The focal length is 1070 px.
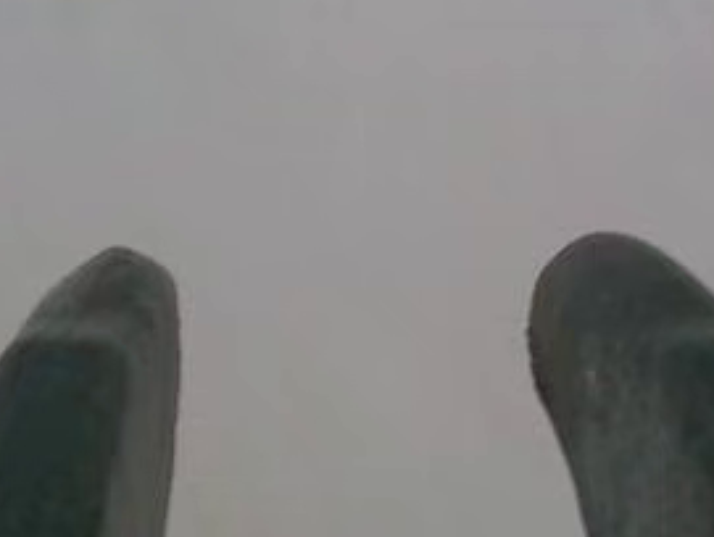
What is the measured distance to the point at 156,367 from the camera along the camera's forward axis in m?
0.083

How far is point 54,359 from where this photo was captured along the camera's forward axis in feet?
0.235

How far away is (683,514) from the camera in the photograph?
0.071 m

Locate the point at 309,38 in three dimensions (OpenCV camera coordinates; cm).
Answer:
(-0.8, -3.7, 16.9)

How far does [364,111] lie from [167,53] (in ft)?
0.127

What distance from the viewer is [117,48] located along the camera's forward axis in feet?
0.622

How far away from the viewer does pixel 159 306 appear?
0.090 metres

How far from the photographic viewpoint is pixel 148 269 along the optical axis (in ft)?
0.317

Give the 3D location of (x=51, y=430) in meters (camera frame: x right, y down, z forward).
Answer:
(-0.019, 0.010, 0.066)

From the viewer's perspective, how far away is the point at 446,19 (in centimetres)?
15.6

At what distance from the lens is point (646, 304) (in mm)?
85

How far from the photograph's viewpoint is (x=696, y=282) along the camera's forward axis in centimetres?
9.0

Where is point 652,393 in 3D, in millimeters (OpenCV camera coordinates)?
(20, 9, 77)
